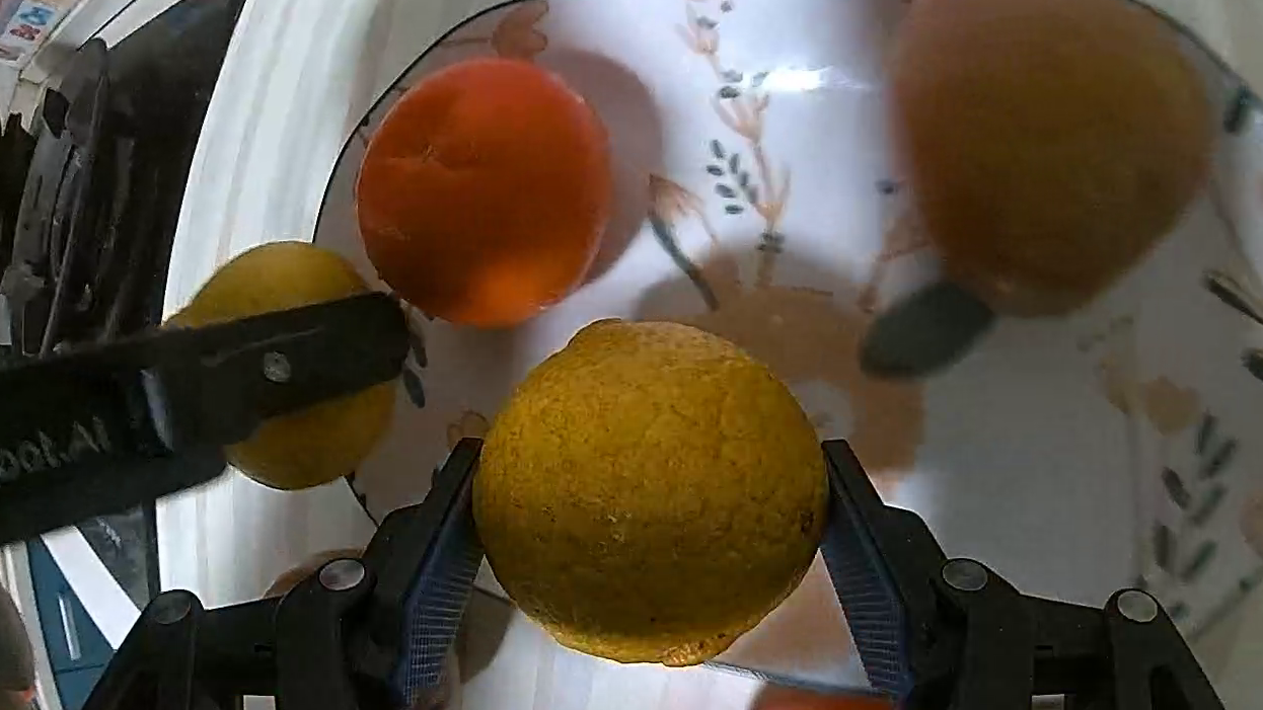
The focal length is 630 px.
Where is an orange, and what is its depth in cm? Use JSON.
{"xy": [483, 184], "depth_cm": 12.1}
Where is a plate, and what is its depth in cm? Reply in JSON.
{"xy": [1141, 436], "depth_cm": 10.7}
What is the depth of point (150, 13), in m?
0.357
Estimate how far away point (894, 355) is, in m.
0.133
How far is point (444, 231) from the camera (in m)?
0.123
